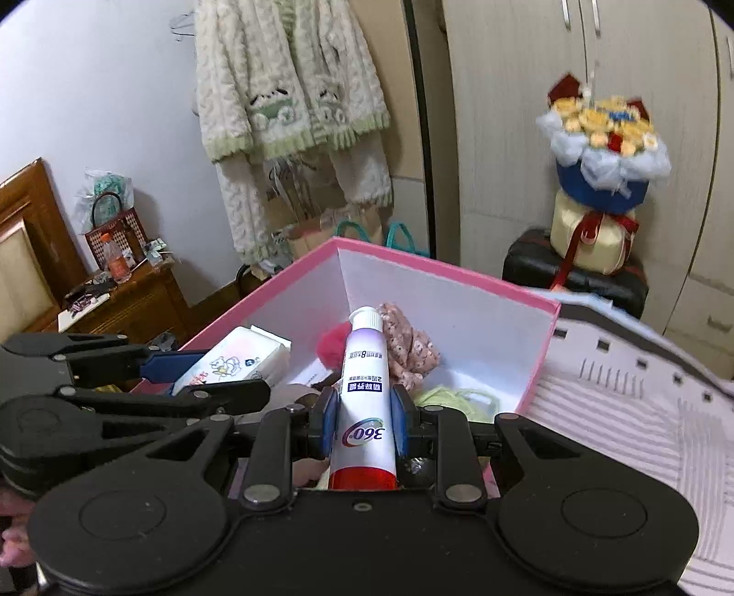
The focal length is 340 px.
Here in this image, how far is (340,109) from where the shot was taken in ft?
2.926

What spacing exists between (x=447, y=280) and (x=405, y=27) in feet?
3.290

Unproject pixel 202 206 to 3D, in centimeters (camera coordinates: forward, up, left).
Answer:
(135.8, 50.3, 71.4)

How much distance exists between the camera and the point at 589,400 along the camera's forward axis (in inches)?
10.34

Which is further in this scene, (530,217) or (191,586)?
(530,217)

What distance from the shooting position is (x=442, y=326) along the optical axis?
0.934 feet

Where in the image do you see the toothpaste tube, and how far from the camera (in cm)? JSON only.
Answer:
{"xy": [364, 394], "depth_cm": 13.4}

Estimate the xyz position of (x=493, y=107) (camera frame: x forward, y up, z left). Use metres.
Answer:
(0.706, 0.543, -0.335)

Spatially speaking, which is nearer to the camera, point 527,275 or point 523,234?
point 527,275

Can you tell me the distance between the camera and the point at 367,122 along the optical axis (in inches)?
35.77

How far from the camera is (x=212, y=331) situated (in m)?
0.239

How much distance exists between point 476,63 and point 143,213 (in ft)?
4.333

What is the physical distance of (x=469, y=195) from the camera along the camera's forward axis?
911mm

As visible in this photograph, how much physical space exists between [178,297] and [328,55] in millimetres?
933

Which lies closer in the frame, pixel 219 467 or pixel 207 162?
pixel 219 467

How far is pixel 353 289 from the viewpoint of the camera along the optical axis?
0.341 meters

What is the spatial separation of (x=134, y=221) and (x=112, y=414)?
1280 mm

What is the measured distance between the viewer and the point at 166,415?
0.389ft
